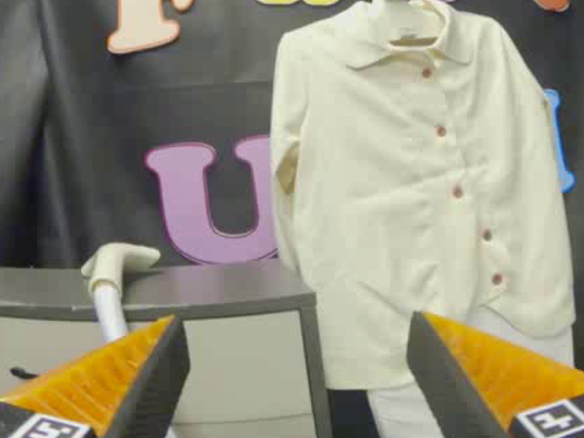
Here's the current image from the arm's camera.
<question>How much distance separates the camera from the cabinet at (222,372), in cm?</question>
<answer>41.2 cm</answer>
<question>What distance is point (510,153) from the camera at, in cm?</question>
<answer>57.6 cm</answer>
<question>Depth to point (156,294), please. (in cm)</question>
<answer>45.3 cm</answer>
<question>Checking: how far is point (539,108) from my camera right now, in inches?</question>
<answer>23.1 in</answer>
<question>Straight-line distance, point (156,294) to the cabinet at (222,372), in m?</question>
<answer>0.115 m</answer>
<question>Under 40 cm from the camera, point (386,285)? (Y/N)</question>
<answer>N</answer>
